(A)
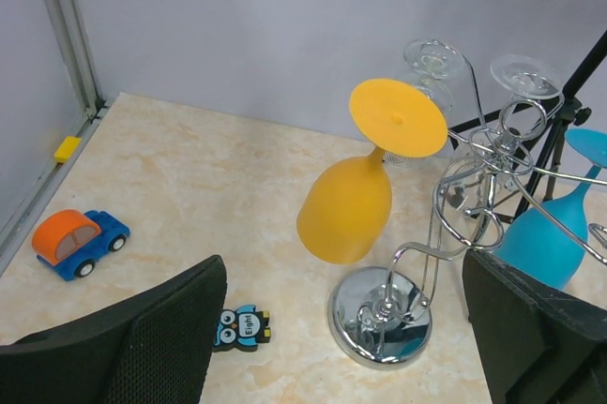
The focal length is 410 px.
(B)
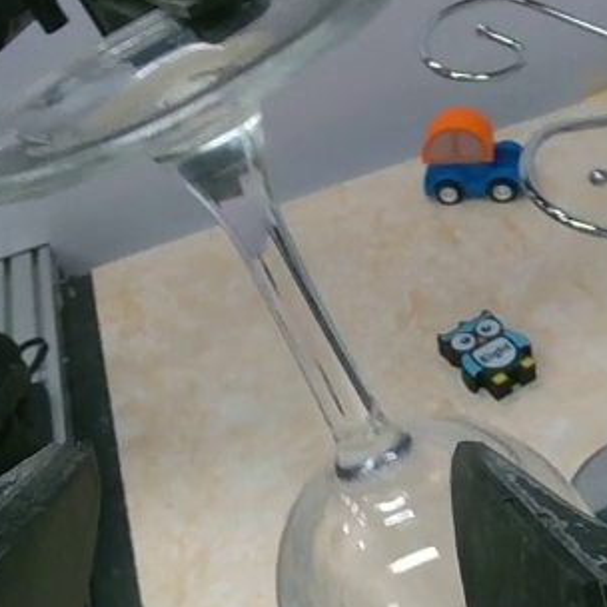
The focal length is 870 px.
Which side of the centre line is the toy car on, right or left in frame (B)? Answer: Right.
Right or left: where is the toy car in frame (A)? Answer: Left.
